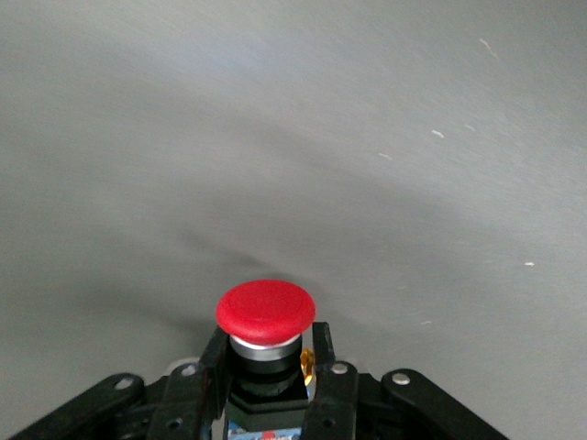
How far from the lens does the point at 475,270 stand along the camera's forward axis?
0.181 m

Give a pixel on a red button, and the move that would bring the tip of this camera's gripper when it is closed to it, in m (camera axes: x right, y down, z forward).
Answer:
(266, 310), offset (0.000, -0.031, -0.036)

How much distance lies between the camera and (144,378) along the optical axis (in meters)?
0.195

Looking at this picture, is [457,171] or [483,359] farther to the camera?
[483,359]

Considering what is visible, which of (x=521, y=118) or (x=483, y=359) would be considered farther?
(x=483, y=359)

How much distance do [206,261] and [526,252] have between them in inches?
6.34

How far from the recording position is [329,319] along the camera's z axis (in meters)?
0.186

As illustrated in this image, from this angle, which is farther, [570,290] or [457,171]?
[570,290]

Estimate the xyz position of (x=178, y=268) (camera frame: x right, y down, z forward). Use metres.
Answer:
(-0.058, 0.022, 0.175)

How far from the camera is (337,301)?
0.600ft

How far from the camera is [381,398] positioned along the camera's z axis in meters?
0.109

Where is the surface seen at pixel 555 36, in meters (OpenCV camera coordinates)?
(0.110, -0.080, 0.149)

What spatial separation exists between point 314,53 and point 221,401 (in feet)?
0.471

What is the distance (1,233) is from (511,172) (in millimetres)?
243

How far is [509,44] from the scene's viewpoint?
150 mm

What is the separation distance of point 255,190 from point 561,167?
14.5 cm

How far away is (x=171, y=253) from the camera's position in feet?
0.567

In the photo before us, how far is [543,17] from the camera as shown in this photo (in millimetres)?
147
